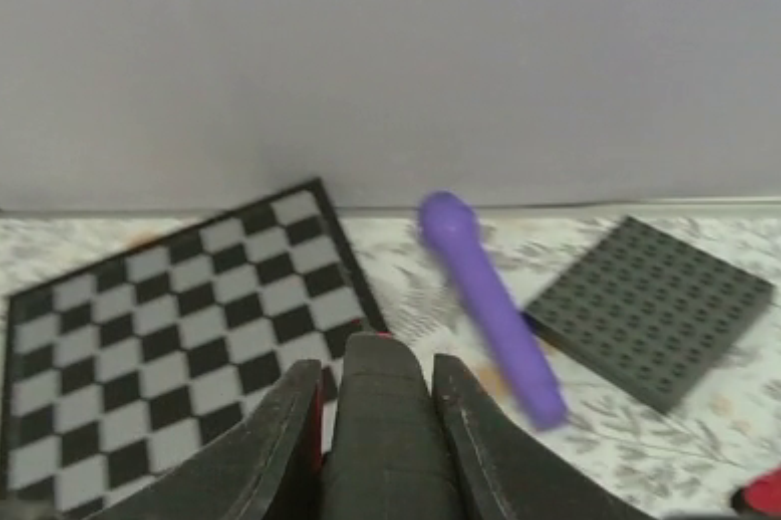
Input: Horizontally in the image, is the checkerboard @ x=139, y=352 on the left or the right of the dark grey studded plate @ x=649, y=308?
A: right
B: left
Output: B
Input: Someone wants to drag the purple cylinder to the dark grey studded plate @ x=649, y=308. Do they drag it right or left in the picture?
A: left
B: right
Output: B
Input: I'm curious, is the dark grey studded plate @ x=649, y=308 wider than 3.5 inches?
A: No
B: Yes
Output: B
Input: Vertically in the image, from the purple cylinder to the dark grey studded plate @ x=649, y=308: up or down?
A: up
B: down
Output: B
